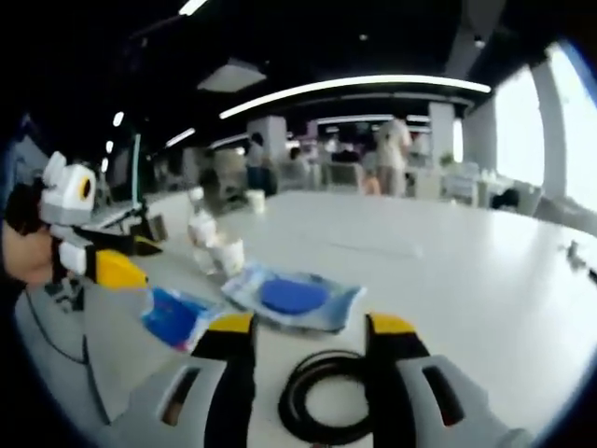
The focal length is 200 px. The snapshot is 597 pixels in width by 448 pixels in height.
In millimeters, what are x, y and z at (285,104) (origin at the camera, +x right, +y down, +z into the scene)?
(-604, -3446, 4737)

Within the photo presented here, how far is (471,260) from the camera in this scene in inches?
13.21

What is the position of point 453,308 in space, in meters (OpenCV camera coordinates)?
(0.228, 0.126, 0.229)

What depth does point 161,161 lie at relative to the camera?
12.221 feet

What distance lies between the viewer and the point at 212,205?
3.911 meters

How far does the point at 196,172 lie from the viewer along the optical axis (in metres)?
4.536

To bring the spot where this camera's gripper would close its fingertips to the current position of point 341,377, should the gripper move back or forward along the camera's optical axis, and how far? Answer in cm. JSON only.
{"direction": "forward", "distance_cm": 4.0}

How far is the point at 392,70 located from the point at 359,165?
8.042 feet

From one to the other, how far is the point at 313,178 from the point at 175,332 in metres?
3.225

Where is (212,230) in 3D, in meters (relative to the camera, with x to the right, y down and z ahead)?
(-0.189, 0.004, 0.362)

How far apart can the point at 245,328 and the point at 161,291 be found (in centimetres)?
26.4

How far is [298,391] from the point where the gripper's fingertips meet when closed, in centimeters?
11.0

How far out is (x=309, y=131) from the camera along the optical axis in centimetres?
318.5

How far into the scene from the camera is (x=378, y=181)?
2494 millimetres

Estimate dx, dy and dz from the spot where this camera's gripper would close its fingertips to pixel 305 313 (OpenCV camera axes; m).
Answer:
(-0.014, 0.065, 0.135)

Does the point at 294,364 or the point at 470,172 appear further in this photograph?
the point at 470,172

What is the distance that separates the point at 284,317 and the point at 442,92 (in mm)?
5468

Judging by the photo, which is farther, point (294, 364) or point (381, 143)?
point (381, 143)

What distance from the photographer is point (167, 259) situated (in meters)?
0.442

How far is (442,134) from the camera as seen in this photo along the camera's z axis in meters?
3.891

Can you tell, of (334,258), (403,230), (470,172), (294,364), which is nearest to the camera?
(294,364)

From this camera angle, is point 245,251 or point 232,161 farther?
point 232,161

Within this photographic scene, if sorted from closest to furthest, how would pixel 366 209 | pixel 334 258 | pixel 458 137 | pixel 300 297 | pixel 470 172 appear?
pixel 300 297
pixel 334 258
pixel 366 209
pixel 470 172
pixel 458 137

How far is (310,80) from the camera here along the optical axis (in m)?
3.231

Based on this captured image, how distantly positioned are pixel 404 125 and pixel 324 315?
2.617 metres

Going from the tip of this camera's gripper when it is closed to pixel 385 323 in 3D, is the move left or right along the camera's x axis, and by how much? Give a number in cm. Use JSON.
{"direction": "right", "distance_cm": 2.8}

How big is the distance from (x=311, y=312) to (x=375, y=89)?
518.5 centimetres
